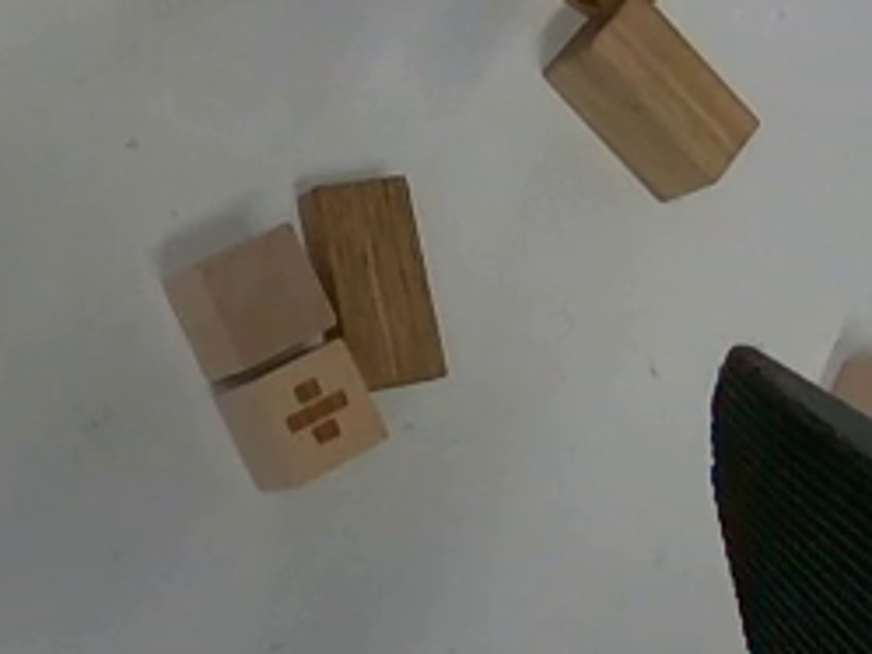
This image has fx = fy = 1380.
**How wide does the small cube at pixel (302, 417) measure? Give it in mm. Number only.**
38

